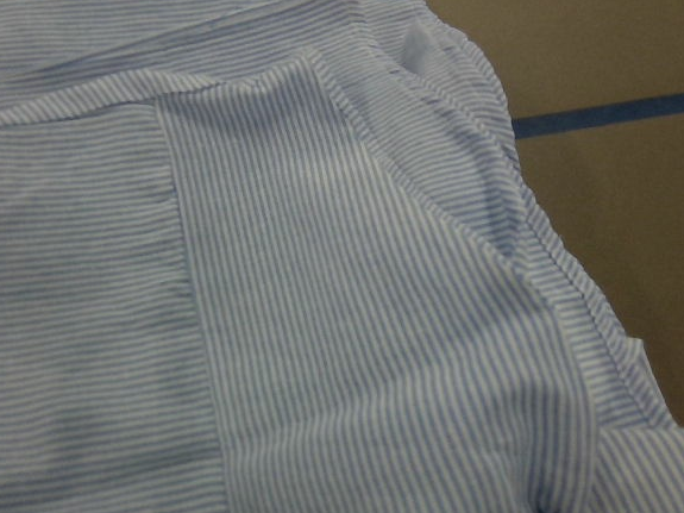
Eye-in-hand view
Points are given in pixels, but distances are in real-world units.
Euclidean point (501,355)–point (238,494):
8.8cm.
farther from lens, point (462,475) or point (682,314):
Point (682,314).
sensor-to-point (447,111) distance:
21.4cm.
